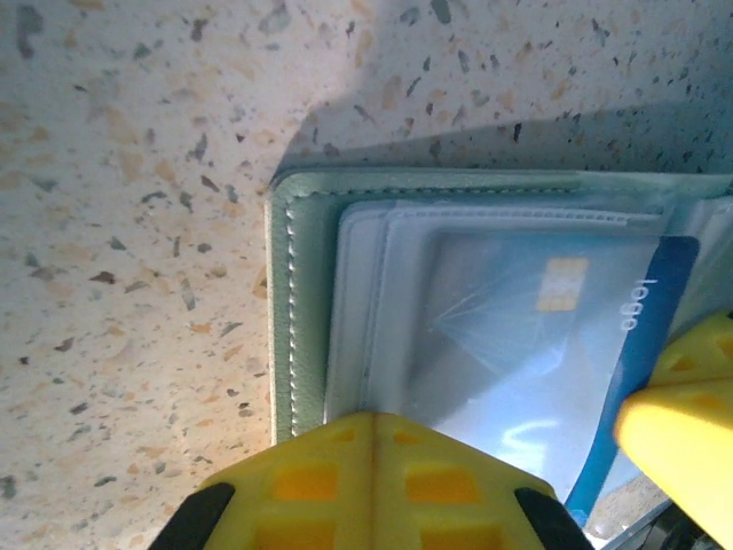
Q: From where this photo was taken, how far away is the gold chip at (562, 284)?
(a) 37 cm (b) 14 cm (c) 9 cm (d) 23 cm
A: c
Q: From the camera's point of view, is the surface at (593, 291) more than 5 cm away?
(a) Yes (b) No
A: a
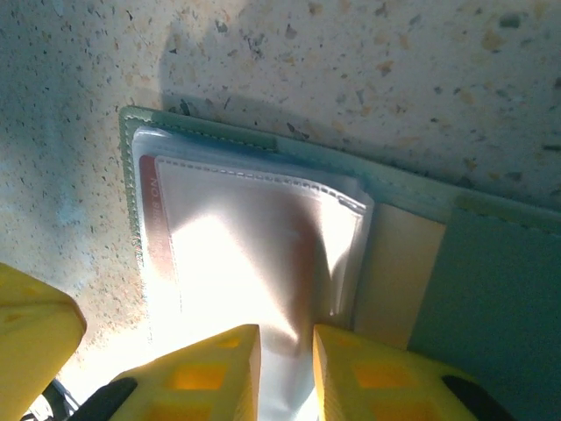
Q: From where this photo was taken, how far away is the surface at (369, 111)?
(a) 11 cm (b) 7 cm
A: b
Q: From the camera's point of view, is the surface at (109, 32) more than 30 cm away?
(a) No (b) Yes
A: a
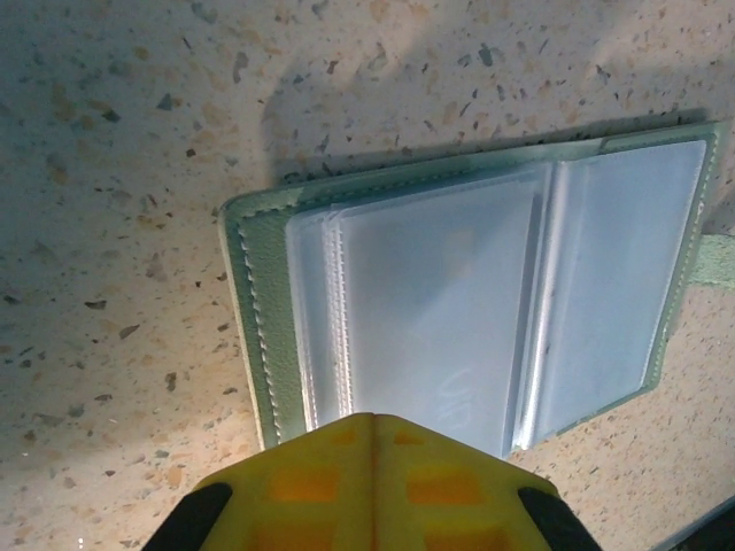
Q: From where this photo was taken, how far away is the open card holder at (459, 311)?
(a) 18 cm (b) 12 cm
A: b
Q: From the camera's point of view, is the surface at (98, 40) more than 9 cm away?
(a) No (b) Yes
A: a
